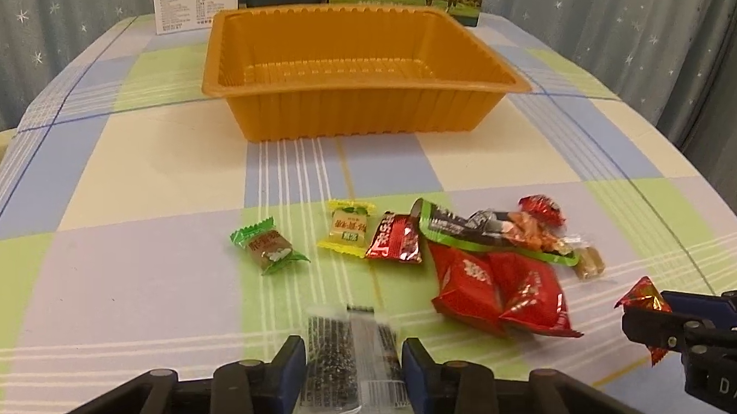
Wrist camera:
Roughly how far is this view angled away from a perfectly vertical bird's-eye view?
about 48°

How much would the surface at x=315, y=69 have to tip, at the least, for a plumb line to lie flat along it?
about 82°

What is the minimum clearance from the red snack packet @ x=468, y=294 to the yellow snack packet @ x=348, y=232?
about 3.8 cm

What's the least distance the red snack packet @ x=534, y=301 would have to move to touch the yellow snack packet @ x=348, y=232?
about 7.2 cm

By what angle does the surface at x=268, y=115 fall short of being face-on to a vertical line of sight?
about 72°

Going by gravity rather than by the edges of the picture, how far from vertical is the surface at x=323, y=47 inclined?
about 9°

